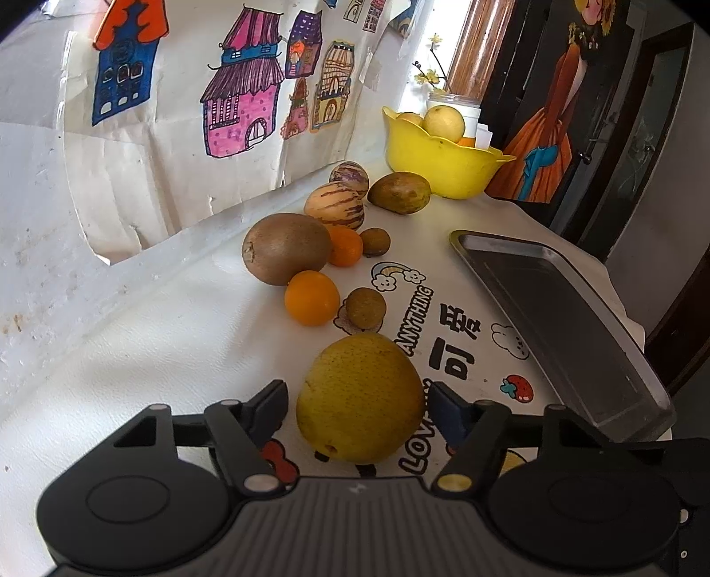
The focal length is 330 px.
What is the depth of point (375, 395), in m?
0.117
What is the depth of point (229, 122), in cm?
18.8
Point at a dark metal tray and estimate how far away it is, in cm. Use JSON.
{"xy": [564, 329], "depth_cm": 29.3}
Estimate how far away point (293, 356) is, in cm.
19.0
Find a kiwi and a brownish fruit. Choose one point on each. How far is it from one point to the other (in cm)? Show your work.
Kiwi: pixel (286, 247), depth ≈ 19.9 cm
Brownish fruit: pixel (400, 192), depth ≈ 36.3 cm
Gap across the image ≈ 13.3 cm
Depth gap = 36.3 - 19.9 = 16.4 cm
Total distance = √(gap across the image² + depth gap²) = √(13.3² + 16.4²) = 21.1 cm
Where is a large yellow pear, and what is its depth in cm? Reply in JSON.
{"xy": [360, 397], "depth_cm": 11.7}
